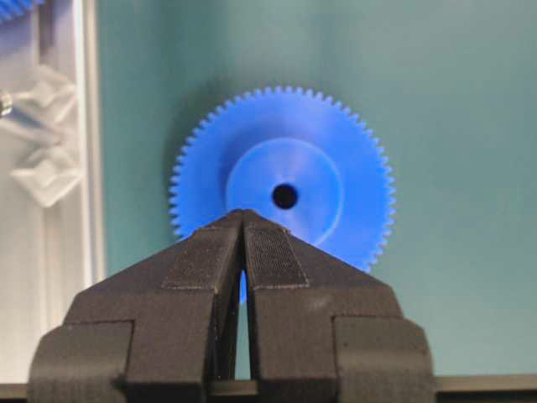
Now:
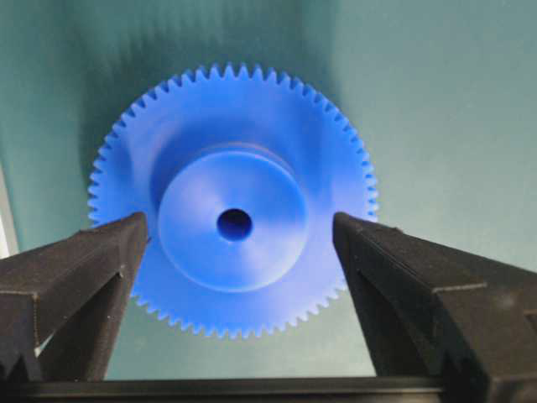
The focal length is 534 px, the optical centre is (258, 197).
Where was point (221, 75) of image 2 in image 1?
[273, 98]
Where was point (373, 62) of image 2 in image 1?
[380, 93]
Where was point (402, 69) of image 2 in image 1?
[401, 97]
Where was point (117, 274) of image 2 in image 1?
on the gripper
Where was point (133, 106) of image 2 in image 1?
[209, 116]
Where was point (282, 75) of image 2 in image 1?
[316, 95]
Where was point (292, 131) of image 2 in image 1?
[326, 130]
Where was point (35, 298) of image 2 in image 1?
on the gripper
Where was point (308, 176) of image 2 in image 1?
[340, 164]
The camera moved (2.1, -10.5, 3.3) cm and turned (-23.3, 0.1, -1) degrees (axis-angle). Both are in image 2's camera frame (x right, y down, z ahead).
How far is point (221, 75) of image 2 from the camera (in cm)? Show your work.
Same point in image 1: (273, 98)
Lens distortion: small
Corrected for the turn = (273, 98) rotated by (23.3, -0.1, 1) degrees = (279, -160)
Disparity in y = -160 − 75 = -235 px
Pixels from centre = -160 − 197 = -357 px
Depth = (focal length × move down − pixels from centre × move ahead) / disparity = (534 × (-10.5) − (-357) × 3.3) / (-235) = (-5607 − (-1178.1)) / (-235) = -4428.9 / (-235) = 18.8 cm
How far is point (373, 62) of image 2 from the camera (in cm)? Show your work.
Same point in image 1: (380, 93)
Lens distortion: small
Corrected for the turn = (380, 93) rotated by (23.3, -0.1, 1) degrees = (406, -165)
Disparity in y = -165 − 62 = -227 px
Pixels from centre = -165 − 197 = -362 px
Depth = (focal length × move down − pixels from centre × move ahead) / disparity = (534 × (-10.5) − (-362) × 3.3) / (-227) = (-5607 − (-1194.6)) / (-227) = -4412.4 / (-227) = 19.4 cm
